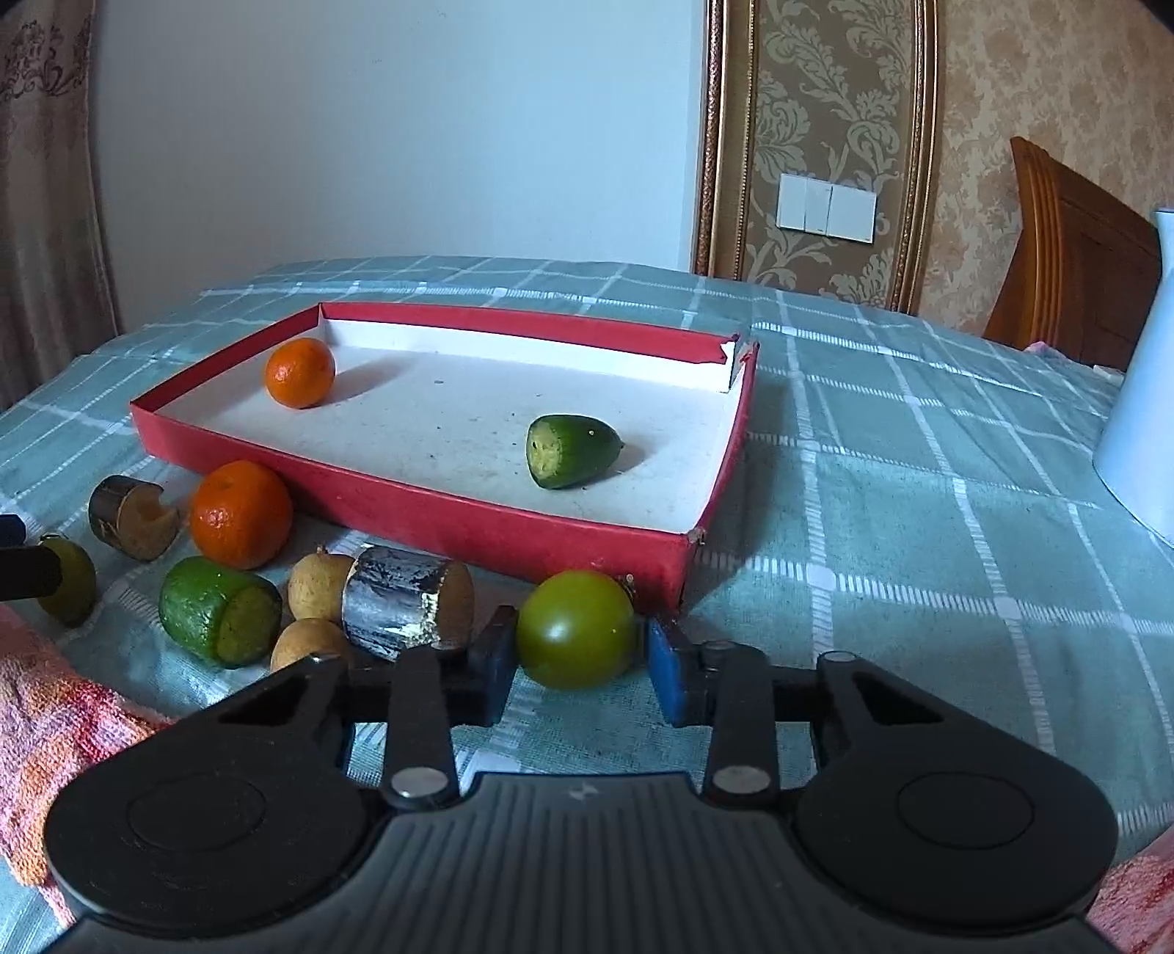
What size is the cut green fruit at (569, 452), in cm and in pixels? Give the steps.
Real size ≈ 4.0 cm
Endpoints: (526, 452), (619, 452)
Size in pixels = 619 − 526 = 93 px
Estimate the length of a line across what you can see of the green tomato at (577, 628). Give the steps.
Real size ≈ 2.9 cm
Endpoints: (577, 570), (577, 688)
Size in pixels = 688 − 570 = 118 px
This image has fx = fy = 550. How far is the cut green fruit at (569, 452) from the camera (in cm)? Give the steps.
Distance from the camera = focal length × real size ÷ size in pixels = 550 × 4.0 ÷ 93 = 23.7 cm
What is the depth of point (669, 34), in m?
0.648
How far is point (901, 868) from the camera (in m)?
0.038
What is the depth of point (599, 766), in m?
0.132
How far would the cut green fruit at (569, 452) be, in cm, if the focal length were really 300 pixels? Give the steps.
Distance from the camera = focal length × real size ÷ size in pixels = 300 × 4.0 ÷ 93 = 12.9 cm
